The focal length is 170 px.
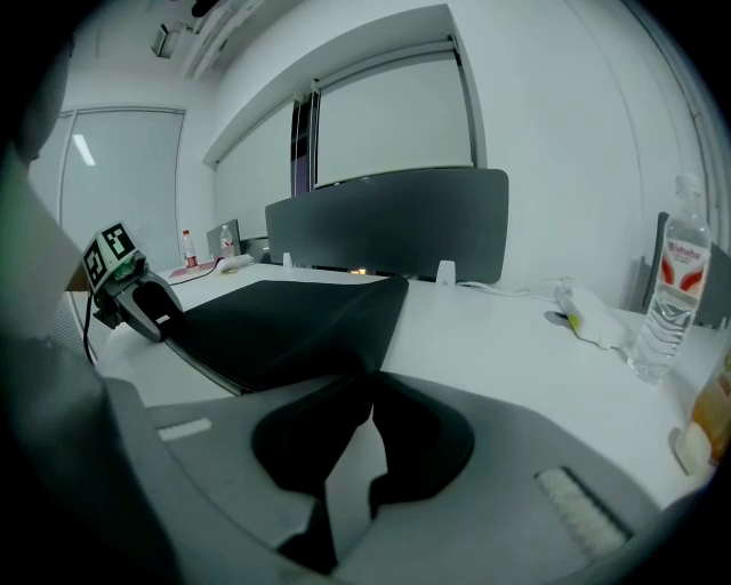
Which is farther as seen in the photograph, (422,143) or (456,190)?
(422,143)

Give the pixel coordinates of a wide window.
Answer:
(394, 113)

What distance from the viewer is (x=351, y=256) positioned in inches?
18.29

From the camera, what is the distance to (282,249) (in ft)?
1.997

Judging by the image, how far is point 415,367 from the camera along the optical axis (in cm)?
16.1

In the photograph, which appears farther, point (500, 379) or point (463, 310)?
point (463, 310)

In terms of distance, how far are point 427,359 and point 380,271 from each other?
0.296m

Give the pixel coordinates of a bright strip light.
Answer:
(81,147)

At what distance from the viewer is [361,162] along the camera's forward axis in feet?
2.009

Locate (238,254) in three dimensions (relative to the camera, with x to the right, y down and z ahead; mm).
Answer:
(-718, -204, 814)

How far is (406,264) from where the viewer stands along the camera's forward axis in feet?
1.298

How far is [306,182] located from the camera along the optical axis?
2.481 feet

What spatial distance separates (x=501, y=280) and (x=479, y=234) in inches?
5.38

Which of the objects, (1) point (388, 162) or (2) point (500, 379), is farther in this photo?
(1) point (388, 162)

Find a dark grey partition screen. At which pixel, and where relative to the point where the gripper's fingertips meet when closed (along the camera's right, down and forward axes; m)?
[390,223], offset (0.059, -0.209, 0.272)

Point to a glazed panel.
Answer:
(120,171)

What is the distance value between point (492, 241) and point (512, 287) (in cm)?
14.1

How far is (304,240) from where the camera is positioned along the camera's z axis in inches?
21.11

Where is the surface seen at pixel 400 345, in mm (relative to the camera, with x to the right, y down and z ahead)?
(39, 64, 195)

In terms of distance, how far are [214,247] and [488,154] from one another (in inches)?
63.80

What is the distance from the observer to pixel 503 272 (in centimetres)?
33.9
